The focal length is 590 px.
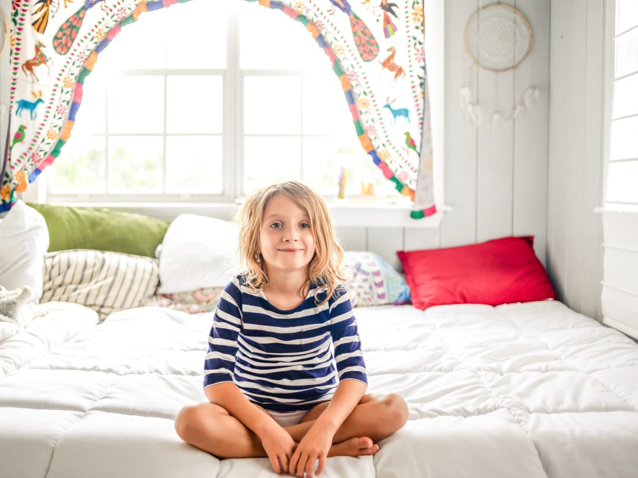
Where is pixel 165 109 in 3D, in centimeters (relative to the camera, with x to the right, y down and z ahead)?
(-84, -71, 318)

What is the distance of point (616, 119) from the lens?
2.20m

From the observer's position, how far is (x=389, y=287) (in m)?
2.73

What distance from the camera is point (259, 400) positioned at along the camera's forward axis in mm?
1394

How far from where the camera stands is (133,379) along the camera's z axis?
164cm

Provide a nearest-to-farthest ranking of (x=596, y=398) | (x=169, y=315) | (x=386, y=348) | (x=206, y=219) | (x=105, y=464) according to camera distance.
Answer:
(x=105, y=464) < (x=596, y=398) < (x=386, y=348) < (x=169, y=315) < (x=206, y=219)

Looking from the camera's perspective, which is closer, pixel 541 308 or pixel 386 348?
pixel 386 348

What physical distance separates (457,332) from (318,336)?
0.93m

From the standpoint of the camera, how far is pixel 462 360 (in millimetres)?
1846

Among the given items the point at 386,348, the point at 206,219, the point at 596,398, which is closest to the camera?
the point at 596,398

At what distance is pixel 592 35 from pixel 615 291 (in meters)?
1.12

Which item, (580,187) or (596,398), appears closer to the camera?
(596,398)

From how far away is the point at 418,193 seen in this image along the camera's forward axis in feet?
9.62

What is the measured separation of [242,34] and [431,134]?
44.9 inches

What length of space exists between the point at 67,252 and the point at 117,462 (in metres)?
1.66

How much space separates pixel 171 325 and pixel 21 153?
1.34m

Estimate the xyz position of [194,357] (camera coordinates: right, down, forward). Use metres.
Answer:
(-0.40, 0.38, 1.87)

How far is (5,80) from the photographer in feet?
9.60

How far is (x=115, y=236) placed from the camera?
2.75 meters

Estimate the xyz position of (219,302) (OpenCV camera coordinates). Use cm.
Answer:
(-24, 15, 142)

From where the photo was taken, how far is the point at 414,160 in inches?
116

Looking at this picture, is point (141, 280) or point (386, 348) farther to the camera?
point (141, 280)

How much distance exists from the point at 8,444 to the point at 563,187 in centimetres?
252
